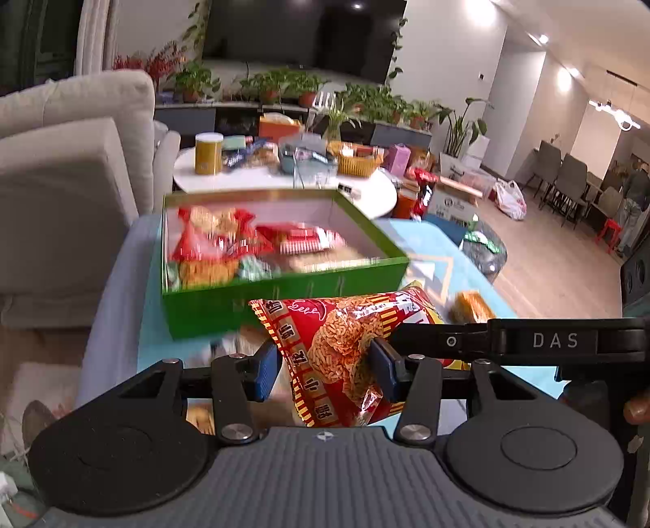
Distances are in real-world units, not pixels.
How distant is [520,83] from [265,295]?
4.371m

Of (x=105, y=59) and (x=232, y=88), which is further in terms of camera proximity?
(x=232, y=88)

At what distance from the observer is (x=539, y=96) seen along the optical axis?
279.4 cm

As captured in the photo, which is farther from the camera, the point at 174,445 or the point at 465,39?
the point at 465,39

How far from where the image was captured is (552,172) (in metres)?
3.002

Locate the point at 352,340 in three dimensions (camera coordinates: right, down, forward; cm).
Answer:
(1.4, 3.2, 14.2)

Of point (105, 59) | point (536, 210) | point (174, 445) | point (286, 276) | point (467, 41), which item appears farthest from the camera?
point (536, 210)

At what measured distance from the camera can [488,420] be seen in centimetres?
5.9

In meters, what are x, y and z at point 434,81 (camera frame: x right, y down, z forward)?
(1.104, -1.920, 2.452)

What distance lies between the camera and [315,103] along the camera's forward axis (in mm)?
2253

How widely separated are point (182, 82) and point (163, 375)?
2.374 meters

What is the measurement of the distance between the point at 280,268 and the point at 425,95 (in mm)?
3013

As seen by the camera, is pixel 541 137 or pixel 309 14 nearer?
pixel 309 14

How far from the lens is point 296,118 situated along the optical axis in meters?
2.187

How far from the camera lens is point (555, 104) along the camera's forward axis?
293.3 cm

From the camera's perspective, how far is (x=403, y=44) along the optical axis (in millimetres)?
2127

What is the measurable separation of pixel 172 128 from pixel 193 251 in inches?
82.92

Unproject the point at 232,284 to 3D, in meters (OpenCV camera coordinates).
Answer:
(-0.082, 0.010, 0.267)

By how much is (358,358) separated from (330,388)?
0.77 inches

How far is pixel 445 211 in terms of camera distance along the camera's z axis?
0.828 metres

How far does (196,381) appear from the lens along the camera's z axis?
0.088 metres

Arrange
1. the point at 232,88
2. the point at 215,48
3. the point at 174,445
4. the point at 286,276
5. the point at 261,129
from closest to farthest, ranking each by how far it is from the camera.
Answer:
the point at 174,445 < the point at 286,276 < the point at 261,129 < the point at 215,48 < the point at 232,88

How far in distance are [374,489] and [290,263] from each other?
12.78 inches
